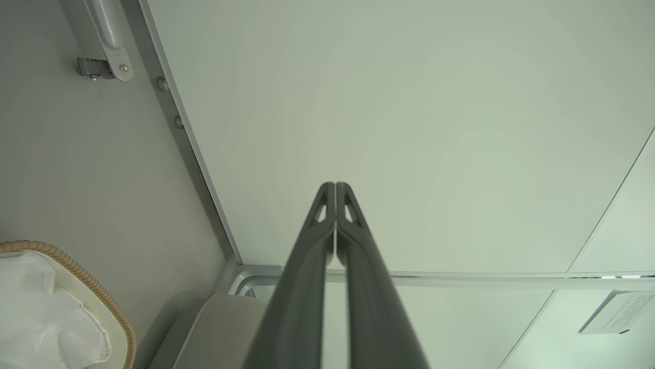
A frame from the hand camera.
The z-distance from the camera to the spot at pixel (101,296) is 33.1 cm.
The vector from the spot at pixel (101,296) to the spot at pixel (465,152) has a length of 71.3 cm.
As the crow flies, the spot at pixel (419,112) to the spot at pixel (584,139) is 35.5 cm.
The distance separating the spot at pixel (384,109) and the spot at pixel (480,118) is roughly 20.1 cm.
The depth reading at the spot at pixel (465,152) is 57.4 cm.
